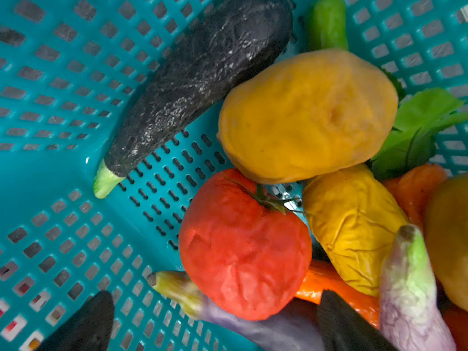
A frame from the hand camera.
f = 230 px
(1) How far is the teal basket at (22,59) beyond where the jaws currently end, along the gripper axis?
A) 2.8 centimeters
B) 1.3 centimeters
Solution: A) 2.8 centimeters
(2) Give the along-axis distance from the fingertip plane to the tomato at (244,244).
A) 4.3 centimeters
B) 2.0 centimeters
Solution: B) 2.0 centimeters
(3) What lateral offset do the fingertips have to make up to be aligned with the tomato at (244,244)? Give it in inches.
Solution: Right 0.6 inches
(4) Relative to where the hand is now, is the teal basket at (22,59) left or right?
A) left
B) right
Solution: A) left
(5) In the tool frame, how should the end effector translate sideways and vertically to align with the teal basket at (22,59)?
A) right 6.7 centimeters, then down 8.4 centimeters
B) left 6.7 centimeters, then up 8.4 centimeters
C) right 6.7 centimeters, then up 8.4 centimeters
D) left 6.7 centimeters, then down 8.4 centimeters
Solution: B) left 6.7 centimeters, then up 8.4 centimeters
